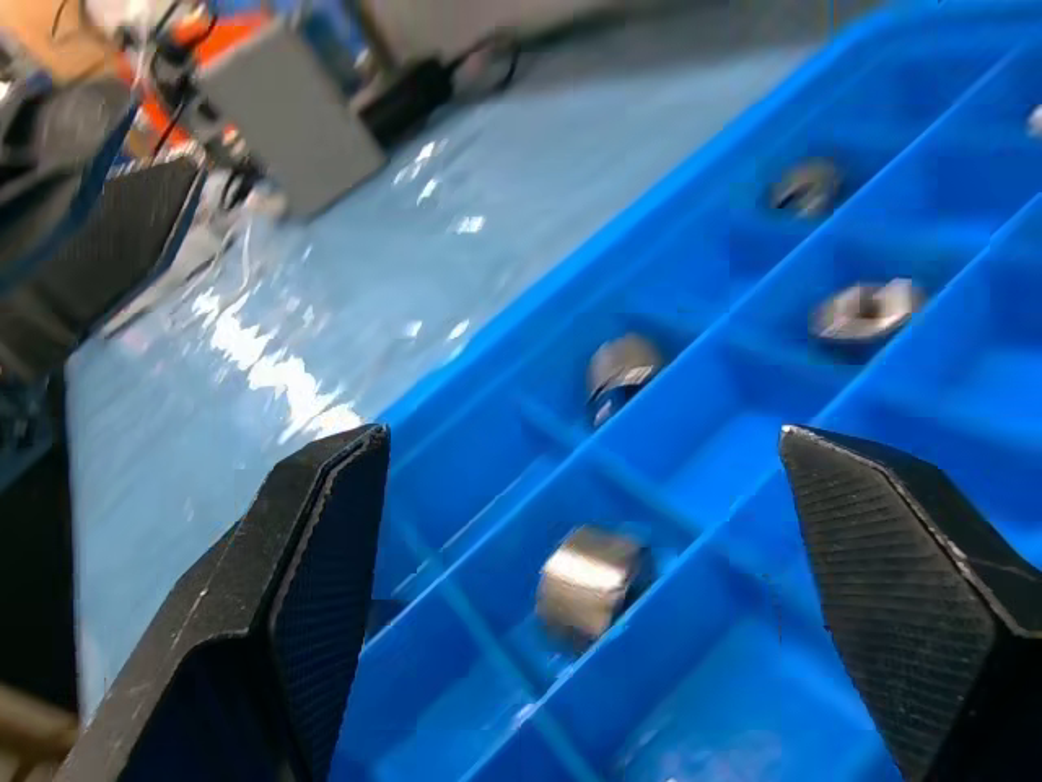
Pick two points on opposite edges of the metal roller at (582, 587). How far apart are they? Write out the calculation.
Physical size ≈ 3.1 cm
Edge pixels: (547, 628), (627, 537)
Size in pixels = √((627 - 547)² + (628 - 537)²) = 121 px
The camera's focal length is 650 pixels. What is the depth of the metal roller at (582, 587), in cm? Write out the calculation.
Depth = focal length × physical size / size in pixels = 650 × 3.1 / 121 = 16.7 cm
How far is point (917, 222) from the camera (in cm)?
20.4
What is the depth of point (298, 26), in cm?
61.3
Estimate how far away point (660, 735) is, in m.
0.15
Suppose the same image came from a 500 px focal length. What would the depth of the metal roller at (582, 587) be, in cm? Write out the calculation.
Depth = focal length × physical size / size in pixels = 500 × 3.1 / 121 = 12.8 cm
